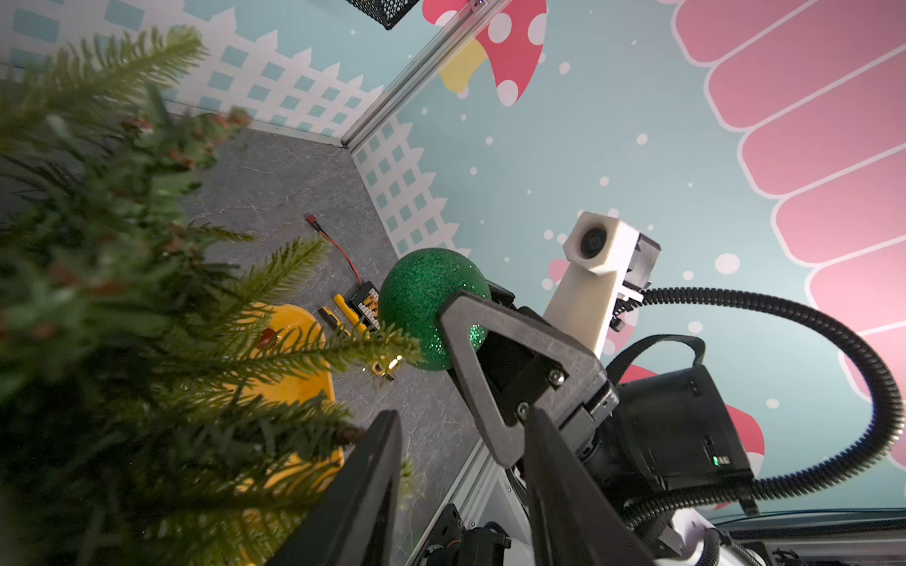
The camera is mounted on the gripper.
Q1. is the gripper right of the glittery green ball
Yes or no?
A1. yes

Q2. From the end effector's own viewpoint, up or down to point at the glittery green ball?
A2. Shift up.

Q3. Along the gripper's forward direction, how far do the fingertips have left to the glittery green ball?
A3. 7.1 cm along the approach axis.

